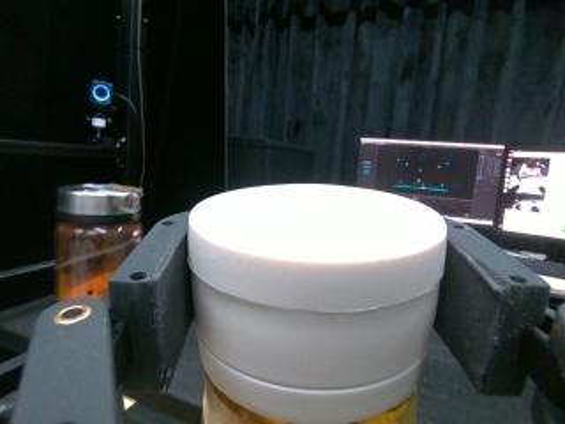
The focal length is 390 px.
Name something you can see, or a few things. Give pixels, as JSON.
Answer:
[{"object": "white-lidded jar", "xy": [316, 264]}]

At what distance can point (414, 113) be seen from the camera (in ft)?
7.098

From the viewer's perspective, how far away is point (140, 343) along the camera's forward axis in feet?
0.227

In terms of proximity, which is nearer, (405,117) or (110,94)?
(110,94)

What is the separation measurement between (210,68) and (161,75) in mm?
213

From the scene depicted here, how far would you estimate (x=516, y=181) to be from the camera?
70.52 inches

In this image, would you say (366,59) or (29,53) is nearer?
(29,53)

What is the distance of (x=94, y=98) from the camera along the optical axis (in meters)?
1.323

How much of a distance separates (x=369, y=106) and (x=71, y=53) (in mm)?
1564

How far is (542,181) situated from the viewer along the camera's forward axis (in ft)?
5.627

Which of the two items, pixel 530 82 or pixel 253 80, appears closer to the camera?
pixel 530 82

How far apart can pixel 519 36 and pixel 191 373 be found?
2.293m

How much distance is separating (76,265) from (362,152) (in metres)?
1.914

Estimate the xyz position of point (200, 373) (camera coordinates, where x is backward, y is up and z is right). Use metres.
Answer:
(-0.233, -0.099, -0.050)

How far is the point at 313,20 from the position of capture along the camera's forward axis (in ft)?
7.775

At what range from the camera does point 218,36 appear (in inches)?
53.39

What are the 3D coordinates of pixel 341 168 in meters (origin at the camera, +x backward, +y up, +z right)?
(-2.356, 0.264, 0.360)

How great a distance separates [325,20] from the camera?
2.328 metres
